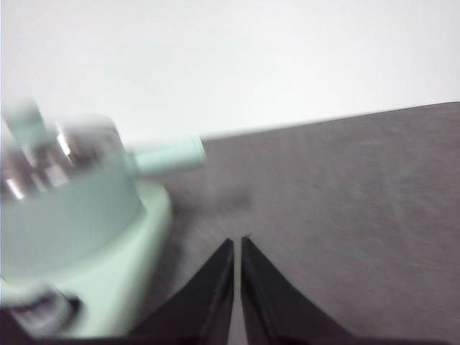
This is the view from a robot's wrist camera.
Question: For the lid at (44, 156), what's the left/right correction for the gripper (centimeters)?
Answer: left by 16.6 centimeters

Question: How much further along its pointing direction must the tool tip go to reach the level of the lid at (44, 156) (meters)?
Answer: about 0.164 meters

